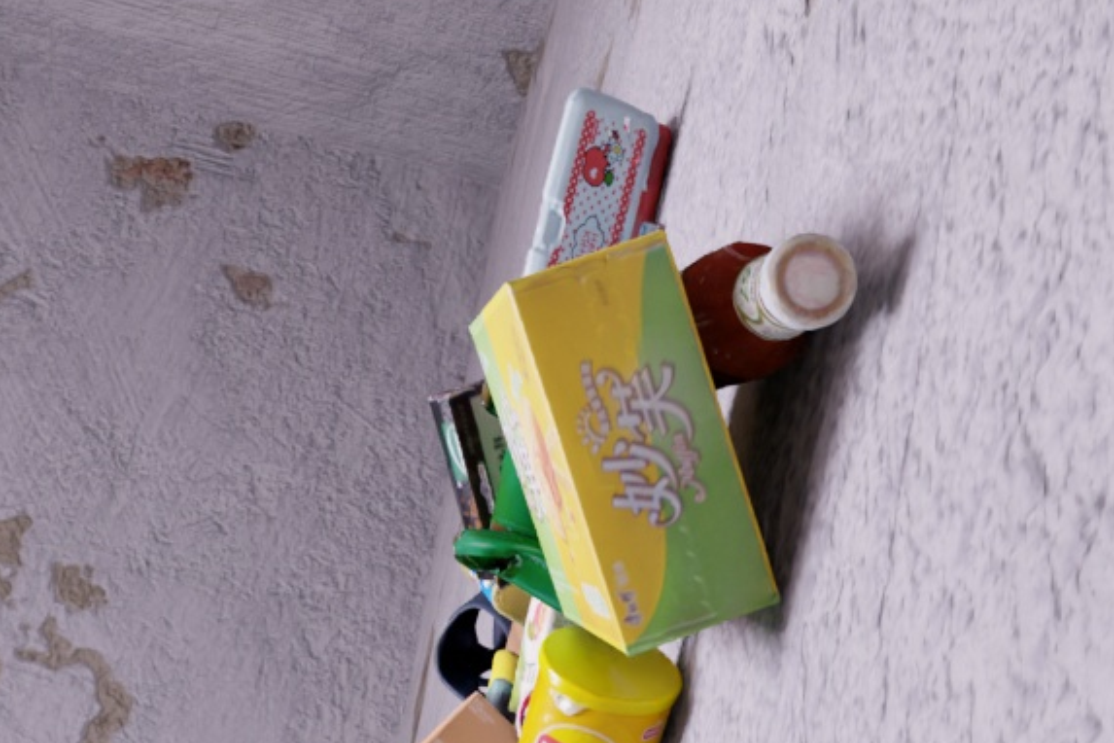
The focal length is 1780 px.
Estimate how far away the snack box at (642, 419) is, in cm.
79.3
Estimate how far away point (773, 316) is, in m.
0.71
